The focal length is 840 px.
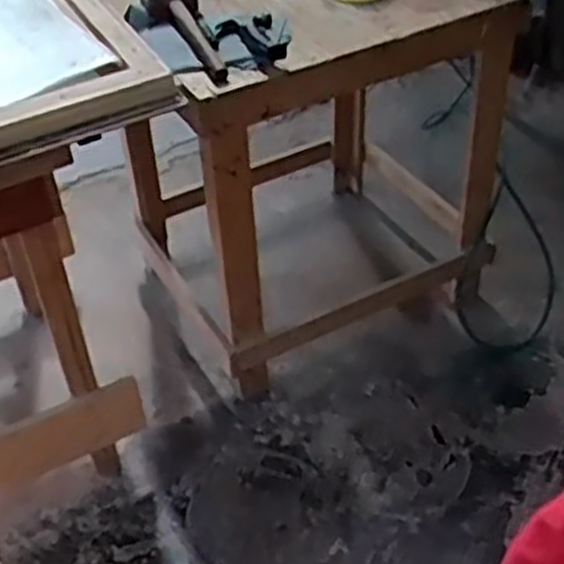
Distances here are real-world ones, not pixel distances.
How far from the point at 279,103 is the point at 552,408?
836 millimetres

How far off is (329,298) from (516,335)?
1.464ft

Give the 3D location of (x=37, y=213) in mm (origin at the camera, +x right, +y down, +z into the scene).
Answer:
(-354, -98, 1200)

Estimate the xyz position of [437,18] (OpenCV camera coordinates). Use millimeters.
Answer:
(277, -467, 1477)

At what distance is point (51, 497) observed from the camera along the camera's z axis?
1.60 metres

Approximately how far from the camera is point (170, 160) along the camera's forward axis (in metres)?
2.39

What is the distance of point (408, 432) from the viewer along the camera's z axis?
1.70 m

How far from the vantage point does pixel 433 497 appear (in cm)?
158.4

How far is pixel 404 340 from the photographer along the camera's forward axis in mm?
1846

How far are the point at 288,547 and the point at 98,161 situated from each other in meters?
1.25

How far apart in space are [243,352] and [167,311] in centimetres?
29.3

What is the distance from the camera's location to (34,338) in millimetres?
1837

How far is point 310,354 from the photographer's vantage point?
69.83 inches

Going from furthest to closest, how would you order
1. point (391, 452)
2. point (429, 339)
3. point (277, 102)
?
point (429, 339), point (391, 452), point (277, 102)

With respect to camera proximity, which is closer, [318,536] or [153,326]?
[318,536]

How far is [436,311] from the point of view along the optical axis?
6.221ft

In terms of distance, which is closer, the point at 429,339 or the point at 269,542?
the point at 269,542

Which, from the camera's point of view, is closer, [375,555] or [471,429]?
[375,555]

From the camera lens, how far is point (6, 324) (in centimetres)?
195.8

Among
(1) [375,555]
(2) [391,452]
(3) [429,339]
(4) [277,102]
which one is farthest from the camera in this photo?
(3) [429,339]

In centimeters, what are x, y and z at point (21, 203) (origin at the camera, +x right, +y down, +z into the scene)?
(-36.8, -11.0, 117.1)

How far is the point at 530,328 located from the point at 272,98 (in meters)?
0.85

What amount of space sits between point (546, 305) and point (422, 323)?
0.29 m
